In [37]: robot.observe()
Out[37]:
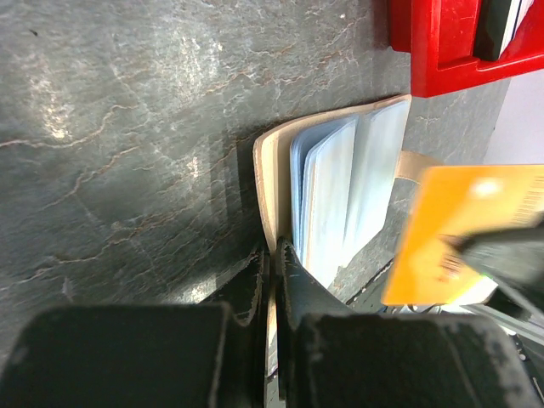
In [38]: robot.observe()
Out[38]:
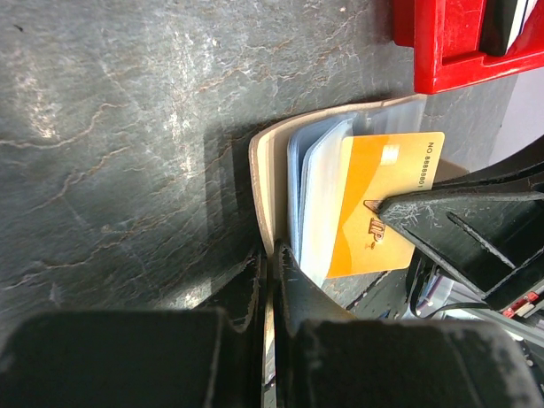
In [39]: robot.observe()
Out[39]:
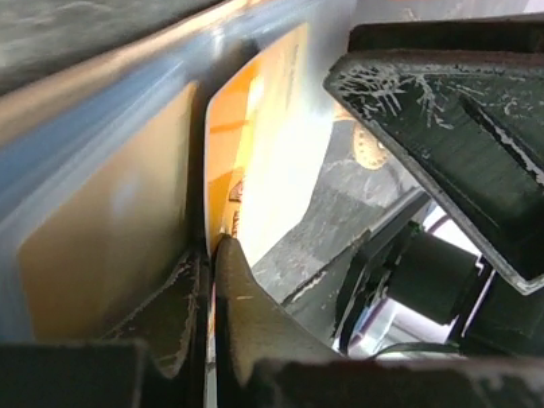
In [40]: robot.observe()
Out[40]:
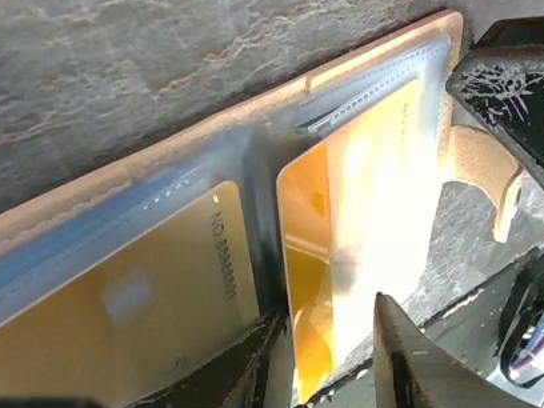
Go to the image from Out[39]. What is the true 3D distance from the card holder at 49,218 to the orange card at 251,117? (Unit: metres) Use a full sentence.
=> Measured in 3D, the distance from the card holder at 49,218 to the orange card at 251,117 is 0.065 m.
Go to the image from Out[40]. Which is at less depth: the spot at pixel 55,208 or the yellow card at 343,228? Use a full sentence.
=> When the spot at pixel 55,208 and the yellow card at 343,228 are compared by distance to the camera, the closer is the spot at pixel 55,208.
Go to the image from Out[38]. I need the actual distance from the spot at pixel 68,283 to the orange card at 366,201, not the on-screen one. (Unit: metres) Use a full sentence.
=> Taking depth into account, the spot at pixel 68,283 and the orange card at 366,201 are 0.136 m apart.
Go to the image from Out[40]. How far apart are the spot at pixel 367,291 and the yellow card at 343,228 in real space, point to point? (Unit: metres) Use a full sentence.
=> The distance from the spot at pixel 367,291 to the yellow card at 343,228 is 0.038 m.
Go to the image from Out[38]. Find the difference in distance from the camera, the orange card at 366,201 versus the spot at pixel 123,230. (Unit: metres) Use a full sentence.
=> The distance from the camera to the orange card at 366,201 exceeds that to the spot at pixel 123,230 by 0.080 m.
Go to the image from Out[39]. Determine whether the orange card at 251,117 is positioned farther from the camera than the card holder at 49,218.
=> yes
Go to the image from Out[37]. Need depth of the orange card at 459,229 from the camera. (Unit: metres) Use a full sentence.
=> The scene depth at the orange card at 459,229 is 0.142 m.
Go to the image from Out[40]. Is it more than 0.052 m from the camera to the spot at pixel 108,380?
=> yes
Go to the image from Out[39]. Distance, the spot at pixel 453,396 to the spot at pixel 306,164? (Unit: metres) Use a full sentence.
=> The real-world distance between the spot at pixel 453,396 and the spot at pixel 306,164 is approximately 0.167 m.
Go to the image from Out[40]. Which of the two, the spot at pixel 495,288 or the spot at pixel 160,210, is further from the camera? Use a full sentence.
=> For the spot at pixel 495,288 versus the spot at pixel 160,210, the deeper object is the spot at pixel 495,288.
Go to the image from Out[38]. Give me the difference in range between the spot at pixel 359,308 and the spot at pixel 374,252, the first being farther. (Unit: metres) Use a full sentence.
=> From the viewpoint, the spot at pixel 359,308 is farther than the spot at pixel 374,252 by approximately 0.103 m.
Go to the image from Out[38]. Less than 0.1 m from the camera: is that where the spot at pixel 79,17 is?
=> yes
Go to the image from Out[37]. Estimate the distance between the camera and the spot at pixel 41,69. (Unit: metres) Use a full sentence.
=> The distance between the lens and the spot at pixel 41,69 is 0.069 m.
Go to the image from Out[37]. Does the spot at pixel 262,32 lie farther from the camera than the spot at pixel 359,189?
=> no
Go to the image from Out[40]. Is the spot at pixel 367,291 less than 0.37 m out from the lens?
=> yes
